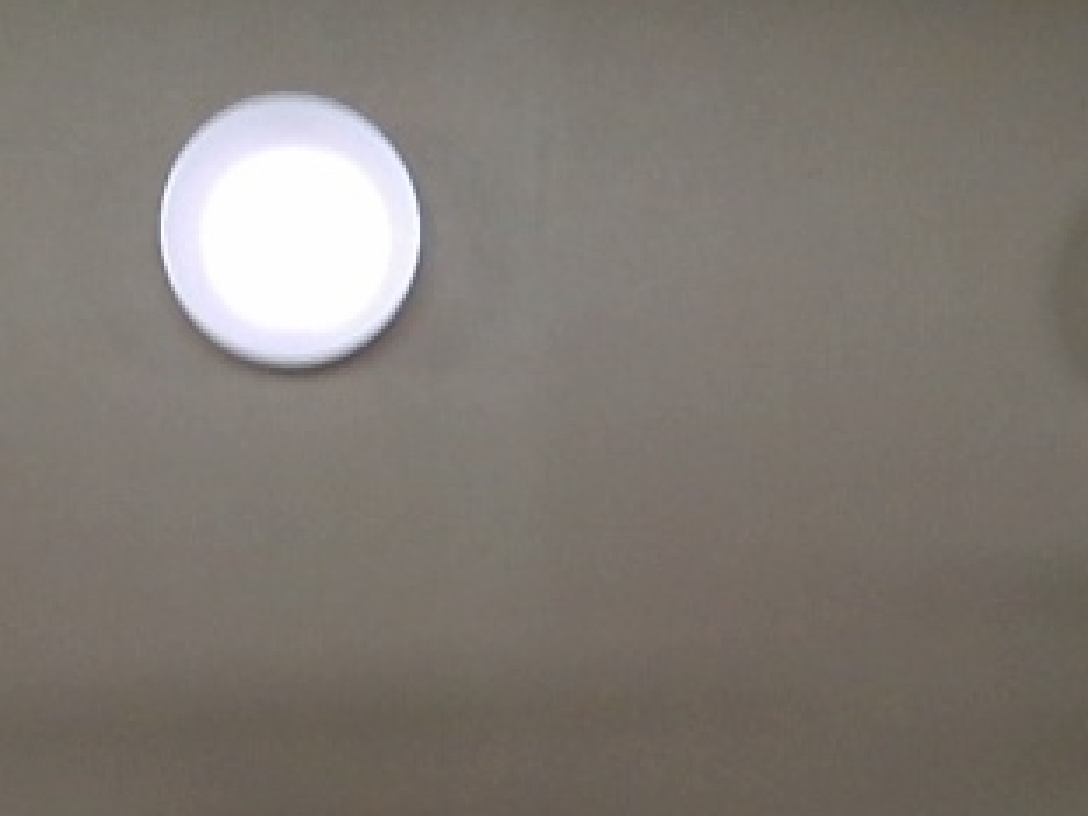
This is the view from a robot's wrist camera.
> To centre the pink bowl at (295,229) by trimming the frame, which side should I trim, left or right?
right
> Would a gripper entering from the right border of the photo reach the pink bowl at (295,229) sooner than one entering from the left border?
no
